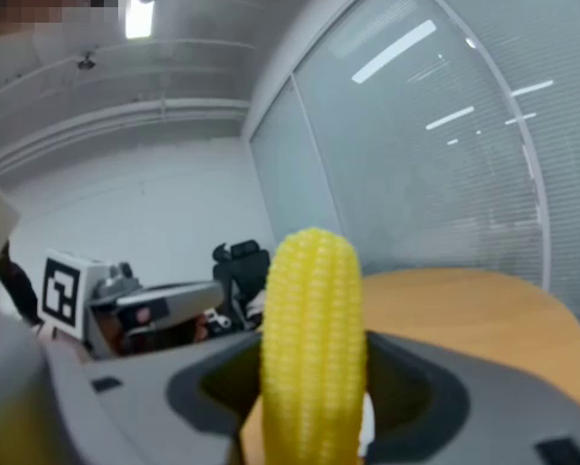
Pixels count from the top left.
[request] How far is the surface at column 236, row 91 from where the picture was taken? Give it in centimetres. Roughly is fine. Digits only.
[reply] 221
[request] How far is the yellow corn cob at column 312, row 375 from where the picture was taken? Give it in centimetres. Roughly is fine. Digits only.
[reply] 8
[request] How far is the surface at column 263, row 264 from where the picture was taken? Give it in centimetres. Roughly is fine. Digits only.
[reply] 205
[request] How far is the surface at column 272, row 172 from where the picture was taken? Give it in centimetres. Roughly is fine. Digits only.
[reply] 184
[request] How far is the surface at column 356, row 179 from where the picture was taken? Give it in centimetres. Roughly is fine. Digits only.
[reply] 101
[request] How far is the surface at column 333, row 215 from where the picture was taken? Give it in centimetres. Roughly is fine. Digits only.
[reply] 125
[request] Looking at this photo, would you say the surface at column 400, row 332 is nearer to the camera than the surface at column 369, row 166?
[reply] yes
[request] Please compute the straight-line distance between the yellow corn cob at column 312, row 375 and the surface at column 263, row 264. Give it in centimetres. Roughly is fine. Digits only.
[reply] 202
